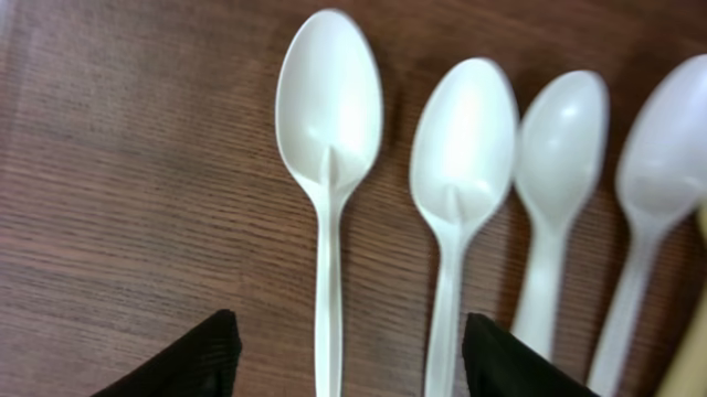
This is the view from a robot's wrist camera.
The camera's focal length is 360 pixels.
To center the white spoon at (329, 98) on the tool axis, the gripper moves 1 cm to the left and 5 cm up.
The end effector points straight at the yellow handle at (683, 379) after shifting 14 cm to the right and 6 cm down.
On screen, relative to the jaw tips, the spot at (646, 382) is lower.
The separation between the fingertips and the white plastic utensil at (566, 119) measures 10 cm.
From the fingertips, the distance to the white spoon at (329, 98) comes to 8 cm.
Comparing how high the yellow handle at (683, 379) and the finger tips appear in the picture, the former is lower.
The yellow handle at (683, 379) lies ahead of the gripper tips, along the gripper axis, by 3 cm.
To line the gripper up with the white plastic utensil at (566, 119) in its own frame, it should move 8 cm to the right and 4 cm up.
